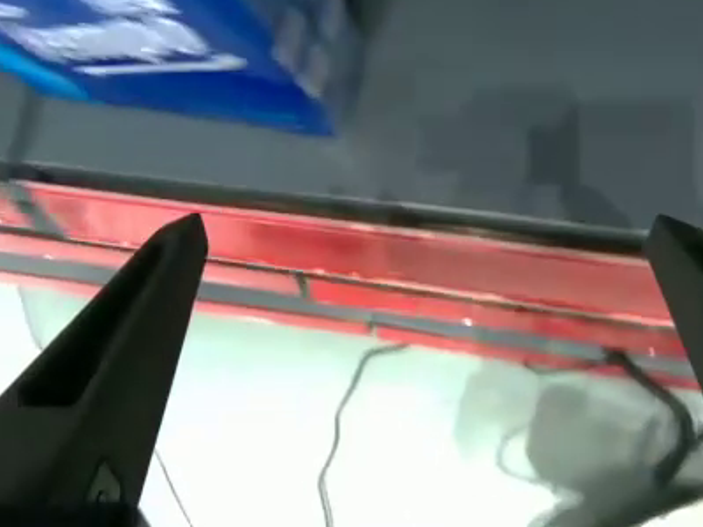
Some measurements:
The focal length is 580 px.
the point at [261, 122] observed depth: 10.1 in
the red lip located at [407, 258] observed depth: 9.7 in
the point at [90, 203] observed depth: 11.3 in
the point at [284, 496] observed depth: 44.1 in
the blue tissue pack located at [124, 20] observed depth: 7.3 in
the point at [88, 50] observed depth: 8.4 in
